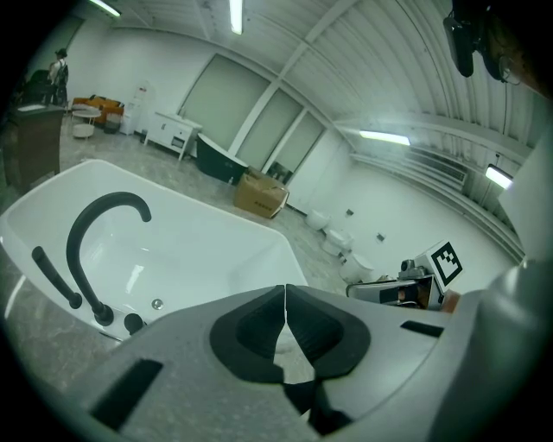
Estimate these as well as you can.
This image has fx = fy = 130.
Find the distance between the surface at (257, 105) and the camera. Use m. 2.50 m
please estimate depth for the surface at (294, 240)
Use m. 2.44 m
closest to cam between the surface at (208, 239) and the surface at (351, 149)? the surface at (208, 239)
So which is further, the surface at (276, 177) or the surface at (244, 139)? the surface at (276, 177)
What is the distance between the camera and the surface at (320, 174) in m? 3.85 m
how far away is the surface at (257, 105) from the surface at (208, 239)
Use m. 3.35 m
